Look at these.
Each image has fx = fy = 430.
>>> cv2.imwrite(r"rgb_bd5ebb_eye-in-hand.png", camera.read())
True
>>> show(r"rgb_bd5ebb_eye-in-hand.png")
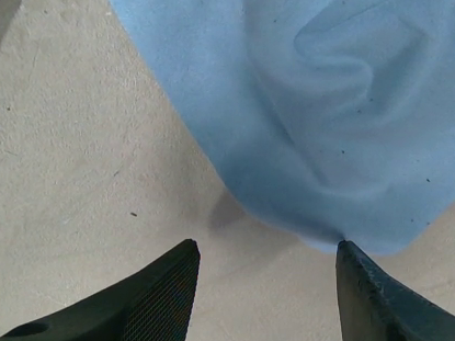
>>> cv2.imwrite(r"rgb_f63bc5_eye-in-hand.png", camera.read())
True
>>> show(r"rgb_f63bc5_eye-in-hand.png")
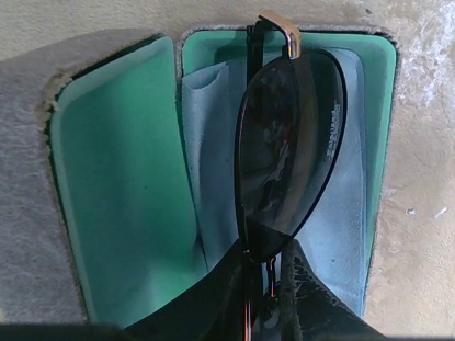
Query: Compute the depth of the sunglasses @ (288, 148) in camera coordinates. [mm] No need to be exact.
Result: 124
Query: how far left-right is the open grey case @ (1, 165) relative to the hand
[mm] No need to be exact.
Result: 33 to the left
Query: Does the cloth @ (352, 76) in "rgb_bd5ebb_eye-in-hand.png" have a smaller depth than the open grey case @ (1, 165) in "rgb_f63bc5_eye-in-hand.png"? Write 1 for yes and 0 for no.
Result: 0
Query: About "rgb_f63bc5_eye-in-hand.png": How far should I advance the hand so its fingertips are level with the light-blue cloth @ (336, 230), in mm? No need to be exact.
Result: 12
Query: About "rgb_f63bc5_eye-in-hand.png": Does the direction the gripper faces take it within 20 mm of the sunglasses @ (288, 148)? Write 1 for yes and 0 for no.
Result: 0
